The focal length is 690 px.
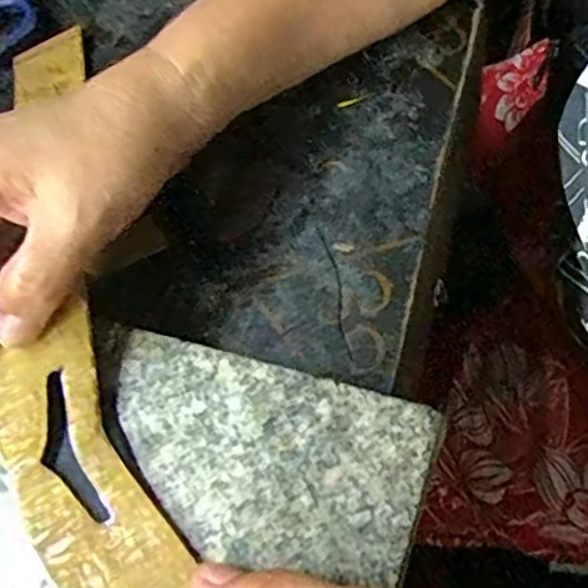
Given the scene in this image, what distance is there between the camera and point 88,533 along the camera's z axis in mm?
257

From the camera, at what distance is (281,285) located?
0.992 feet

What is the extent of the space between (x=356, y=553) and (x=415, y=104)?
0.198m

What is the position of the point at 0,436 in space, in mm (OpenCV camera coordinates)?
(-99, 48, 273)

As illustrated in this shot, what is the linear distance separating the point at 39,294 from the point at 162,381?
2.14 inches

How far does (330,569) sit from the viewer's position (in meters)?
0.238

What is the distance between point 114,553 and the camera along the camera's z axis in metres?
0.253

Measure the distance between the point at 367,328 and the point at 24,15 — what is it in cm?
26.5

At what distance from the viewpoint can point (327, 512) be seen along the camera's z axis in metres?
0.245

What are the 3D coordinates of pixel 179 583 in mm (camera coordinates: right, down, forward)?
(-33, 90, 243)

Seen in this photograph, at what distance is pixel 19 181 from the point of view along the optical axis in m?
0.254

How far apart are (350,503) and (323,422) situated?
29mm

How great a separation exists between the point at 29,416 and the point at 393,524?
0.441 feet

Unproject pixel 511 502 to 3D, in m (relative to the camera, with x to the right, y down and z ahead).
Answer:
(0.136, 0.128, 0.430)

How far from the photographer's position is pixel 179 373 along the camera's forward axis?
278mm

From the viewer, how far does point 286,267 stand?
1.002 feet

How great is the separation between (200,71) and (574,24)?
0.836 ft

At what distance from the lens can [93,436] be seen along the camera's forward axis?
26.9cm
